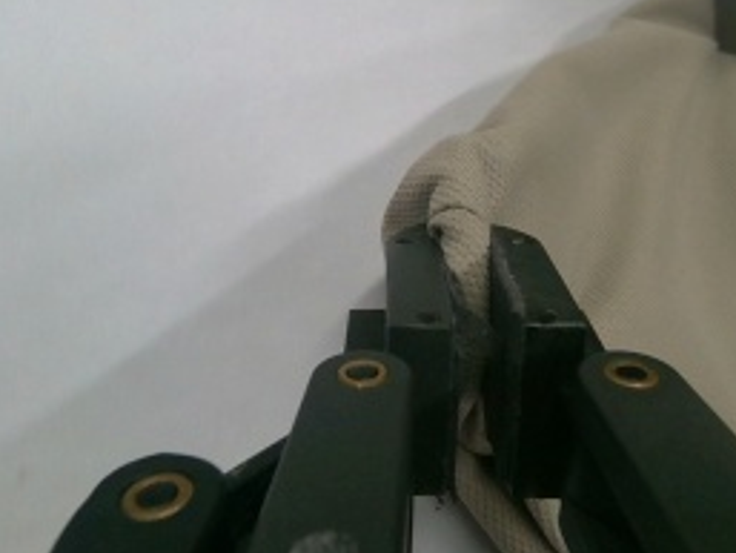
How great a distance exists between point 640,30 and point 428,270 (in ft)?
0.484

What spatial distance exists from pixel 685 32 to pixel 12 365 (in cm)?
21.1

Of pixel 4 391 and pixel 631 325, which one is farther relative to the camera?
pixel 631 325

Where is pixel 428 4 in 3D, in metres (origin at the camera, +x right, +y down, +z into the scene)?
(0.018, -0.081, 0.184)

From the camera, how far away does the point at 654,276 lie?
152mm

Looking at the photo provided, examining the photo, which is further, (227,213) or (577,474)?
(227,213)

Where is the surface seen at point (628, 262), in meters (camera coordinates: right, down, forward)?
(0.065, -0.004, 0.151)

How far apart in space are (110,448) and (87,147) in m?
0.063

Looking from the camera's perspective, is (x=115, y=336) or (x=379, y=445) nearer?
(x=379, y=445)

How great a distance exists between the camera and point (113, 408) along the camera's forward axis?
0.107 m

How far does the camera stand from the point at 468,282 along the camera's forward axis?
0.326 ft

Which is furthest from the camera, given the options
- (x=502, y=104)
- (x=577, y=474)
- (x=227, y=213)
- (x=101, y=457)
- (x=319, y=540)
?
(x=502, y=104)

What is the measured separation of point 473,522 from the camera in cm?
9.8

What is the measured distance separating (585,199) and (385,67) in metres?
0.063

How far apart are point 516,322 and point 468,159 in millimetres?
53

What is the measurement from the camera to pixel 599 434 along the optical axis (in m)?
0.064

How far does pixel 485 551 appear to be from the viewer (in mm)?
96

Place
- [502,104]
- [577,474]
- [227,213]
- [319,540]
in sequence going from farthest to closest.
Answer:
[502,104], [227,213], [577,474], [319,540]

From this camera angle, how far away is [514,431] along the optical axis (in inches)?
3.19

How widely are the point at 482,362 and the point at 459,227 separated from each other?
0.024 meters

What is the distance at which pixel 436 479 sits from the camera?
8.4 centimetres

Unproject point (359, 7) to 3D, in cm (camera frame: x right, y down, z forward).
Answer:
(-0.2, -7.6, 17.4)

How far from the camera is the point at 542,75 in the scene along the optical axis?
17.2 cm
